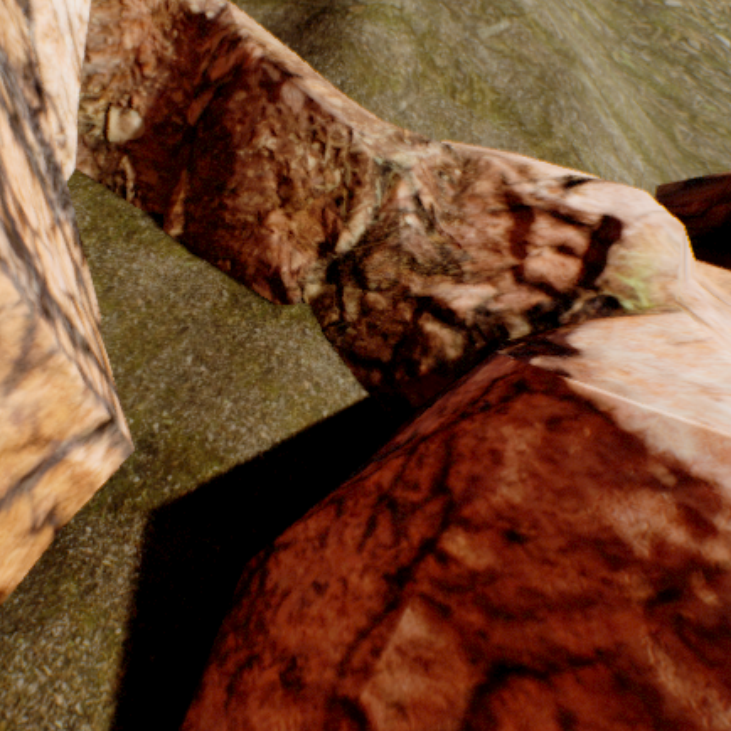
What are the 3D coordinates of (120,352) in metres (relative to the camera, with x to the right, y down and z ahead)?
(-3.59, -0.20, 7.48)

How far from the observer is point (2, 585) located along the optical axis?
5364 millimetres

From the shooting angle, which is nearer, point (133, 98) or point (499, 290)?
point (499, 290)

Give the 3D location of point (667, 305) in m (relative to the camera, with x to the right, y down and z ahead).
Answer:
(3.77, -0.82, 7.36)

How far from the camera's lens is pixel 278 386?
7284 mm

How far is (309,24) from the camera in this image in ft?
37.6

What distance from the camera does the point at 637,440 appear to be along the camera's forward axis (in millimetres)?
4285

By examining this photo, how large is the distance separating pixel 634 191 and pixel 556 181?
43.7 inches

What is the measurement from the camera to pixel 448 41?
12.0 metres

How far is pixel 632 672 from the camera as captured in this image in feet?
11.6

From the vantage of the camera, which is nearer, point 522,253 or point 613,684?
point 613,684

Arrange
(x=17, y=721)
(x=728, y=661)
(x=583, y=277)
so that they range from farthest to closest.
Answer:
(x=583, y=277) → (x=17, y=721) → (x=728, y=661)

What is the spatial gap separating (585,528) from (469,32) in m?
12.4

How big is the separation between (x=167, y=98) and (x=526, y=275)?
7336mm

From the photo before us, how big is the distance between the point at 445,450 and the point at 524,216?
4.64 meters

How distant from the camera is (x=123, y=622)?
5.37m

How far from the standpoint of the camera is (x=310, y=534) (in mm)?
5375

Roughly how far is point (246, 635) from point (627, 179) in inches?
477

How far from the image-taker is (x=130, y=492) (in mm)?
6290

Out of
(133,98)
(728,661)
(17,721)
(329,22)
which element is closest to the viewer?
(728,661)

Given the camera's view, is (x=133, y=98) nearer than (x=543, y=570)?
No

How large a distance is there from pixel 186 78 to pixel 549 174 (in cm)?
693

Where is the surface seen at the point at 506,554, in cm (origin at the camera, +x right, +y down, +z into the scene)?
(96, 132, 419)
